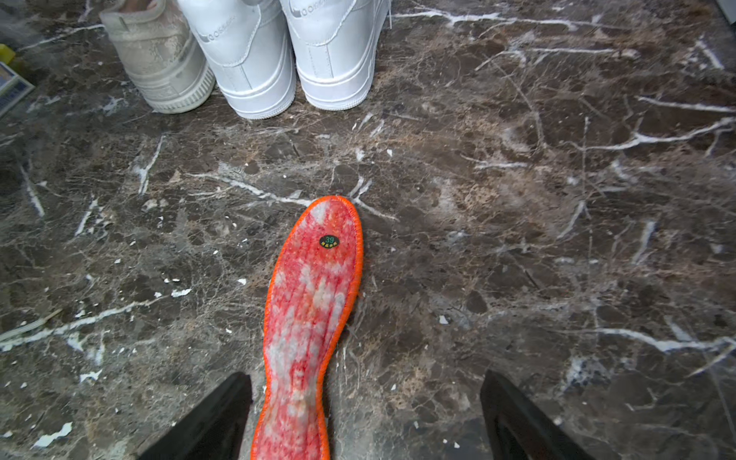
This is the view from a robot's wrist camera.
Need depth of the sticker at pixel (329, 241) from the camera.
a. 229 mm
b. 68 mm
c. 125 mm
-> a
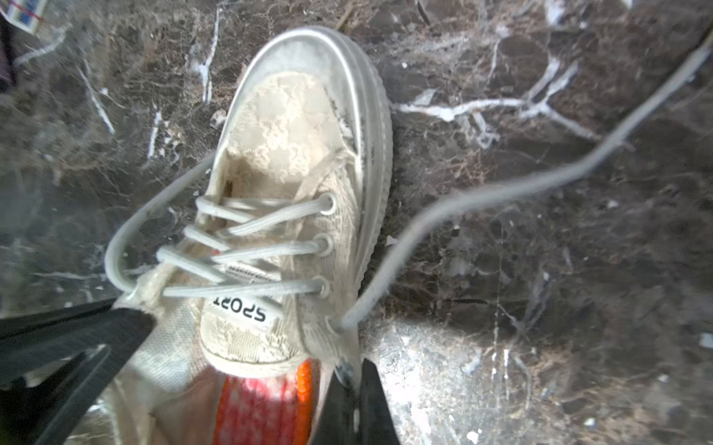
Need depth of the tongue tag at pixel (241, 308) from the camera.
a. 109 mm
b. 184 mm
-> a
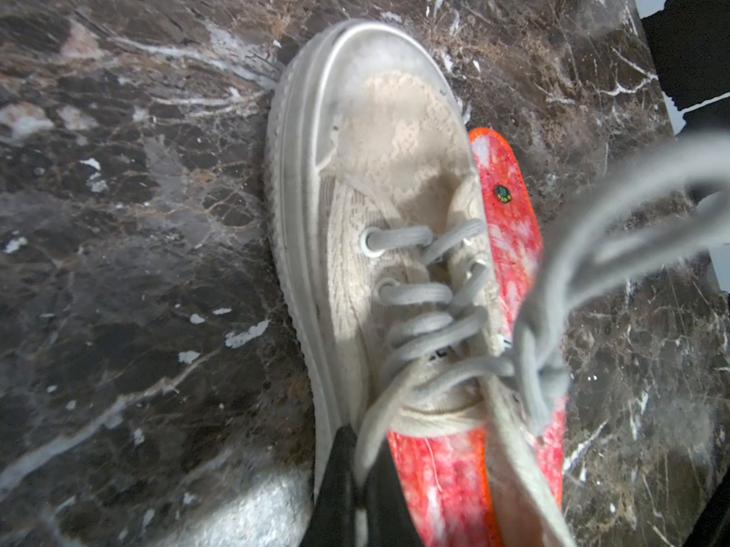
Need depth of the surface at (452, 474) from the camera.
a. 103 mm
b. 226 mm
c. 1086 mm
d. 495 mm
-> a
